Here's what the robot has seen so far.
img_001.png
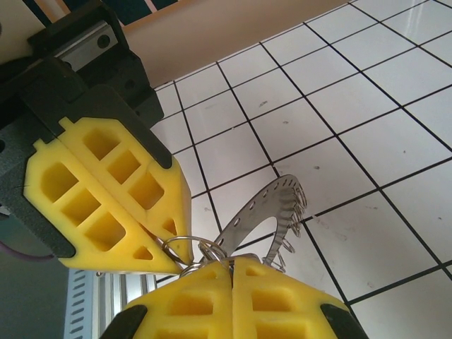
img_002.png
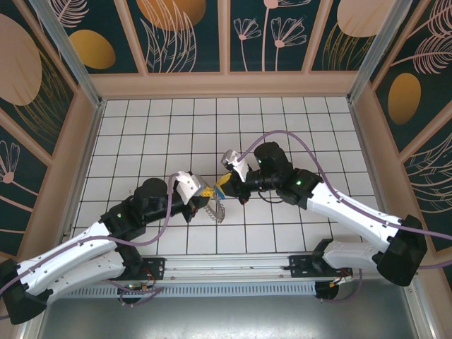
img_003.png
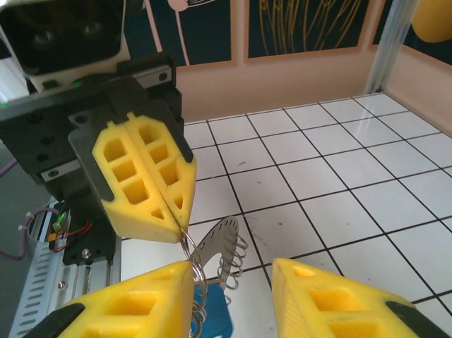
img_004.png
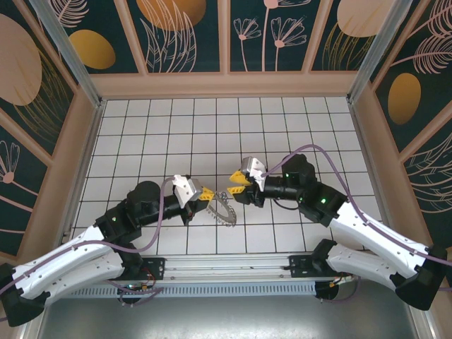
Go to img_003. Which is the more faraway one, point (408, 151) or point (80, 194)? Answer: Point (408, 151).
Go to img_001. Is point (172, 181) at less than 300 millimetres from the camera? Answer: Yes.
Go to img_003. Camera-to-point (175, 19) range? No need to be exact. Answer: Around 599 millimetres.
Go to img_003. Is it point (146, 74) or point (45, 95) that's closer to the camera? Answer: Point (45, 95).
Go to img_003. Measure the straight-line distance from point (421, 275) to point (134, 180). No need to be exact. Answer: Around 420 millimetres.
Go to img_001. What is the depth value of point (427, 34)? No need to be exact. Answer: Around 460 millimetres.
